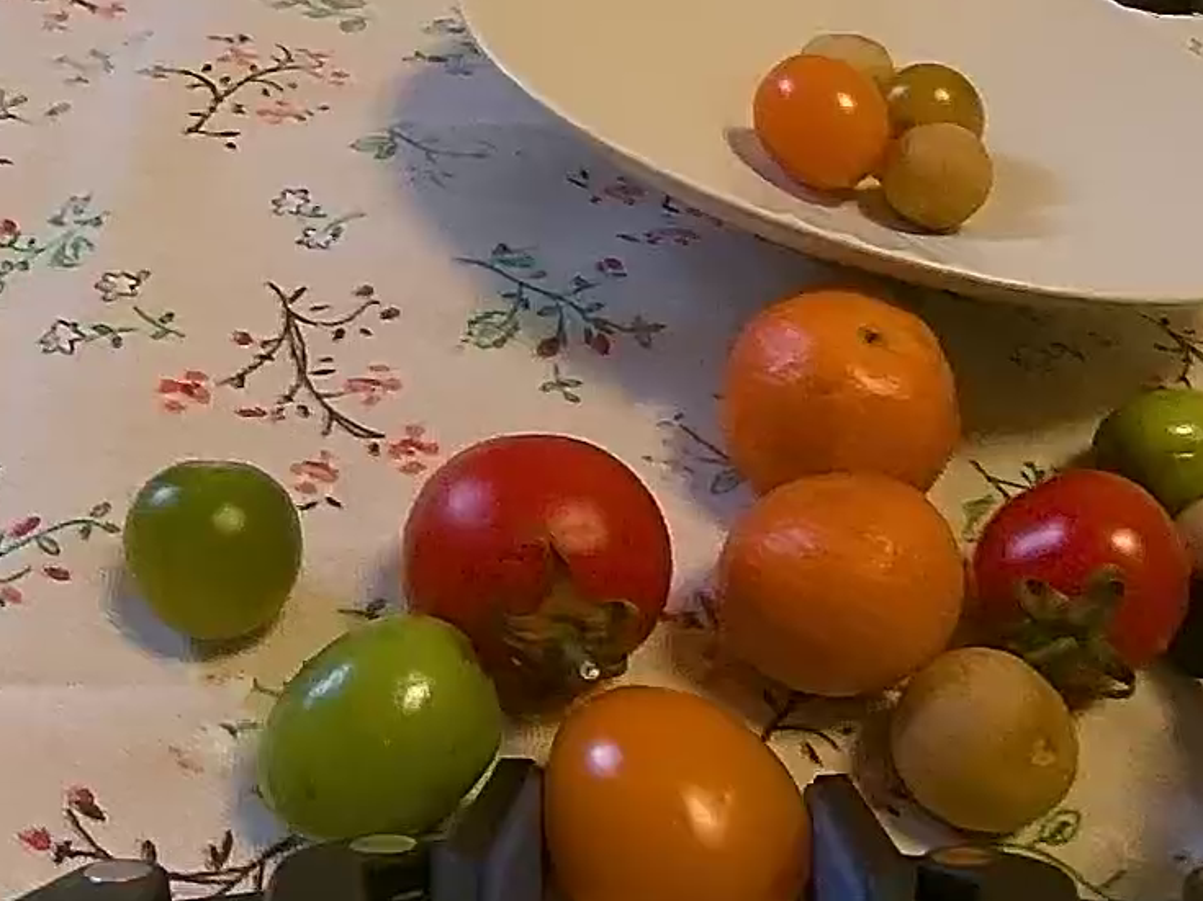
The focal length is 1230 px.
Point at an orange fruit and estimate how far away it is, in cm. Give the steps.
Pixel: (840, 383)
Edges: (722, 391), (954, 389)
Span in the image = √((954 - 722)² + (391 - 389)²) = 232 px
Real span ≈ 4.0 cm
Depth = focal length · real span / span in the image = 1230 · 4.0 / 232 = 21.2 cm
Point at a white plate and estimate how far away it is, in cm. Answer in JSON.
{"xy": [640, 7], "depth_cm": 30.4}
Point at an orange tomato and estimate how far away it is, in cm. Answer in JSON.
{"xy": [676, 826], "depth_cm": 13.8}
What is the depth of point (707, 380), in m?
0.24
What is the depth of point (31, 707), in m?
0.17
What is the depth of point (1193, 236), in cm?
26.3
